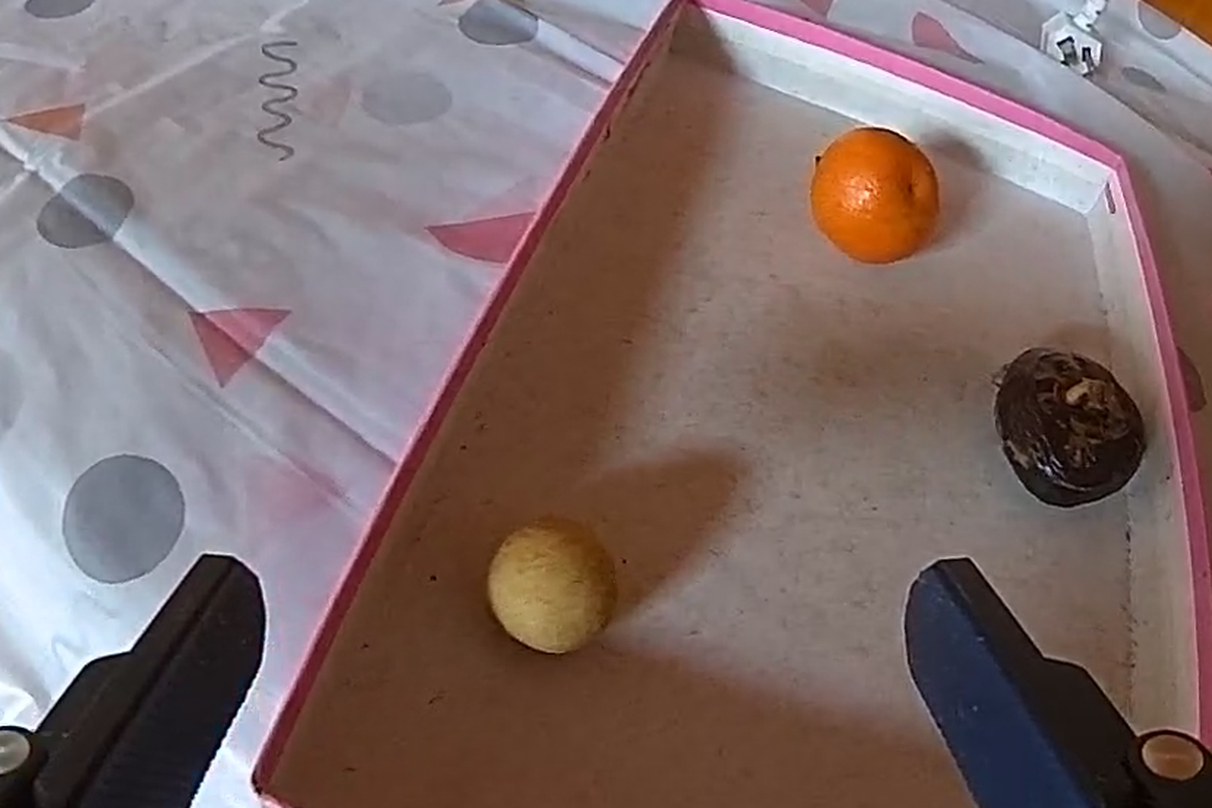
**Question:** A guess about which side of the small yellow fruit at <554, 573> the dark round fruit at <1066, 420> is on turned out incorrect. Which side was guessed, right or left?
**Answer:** left

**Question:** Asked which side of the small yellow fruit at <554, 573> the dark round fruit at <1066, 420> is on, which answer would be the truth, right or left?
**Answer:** right

